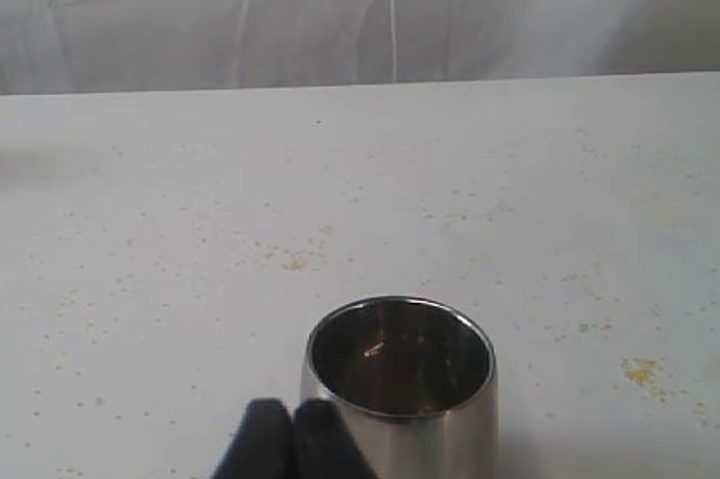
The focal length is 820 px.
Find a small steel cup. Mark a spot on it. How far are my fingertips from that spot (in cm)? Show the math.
Where the fingertips would meet: at (292, 460), depth ~ 12.0 cm
Small steel cup: at (406, 368), depth ~ 32.9 cm
Ahead = object depth - fingertip depth = 32.9 - 12.0 = 20.9 cm
Right of the fingertips ~ 4.9 cm
Down from the fingertips ~ 1.9 cm
Straight-line distance = sqrt(ahead**2 + right**2 + down**2) = sqrt(20.9**2 + 4.9**2 + 1.9**2) = 21.6 cm
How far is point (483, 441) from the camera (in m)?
0.292
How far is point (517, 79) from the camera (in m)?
0.723
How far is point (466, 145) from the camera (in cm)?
60.5
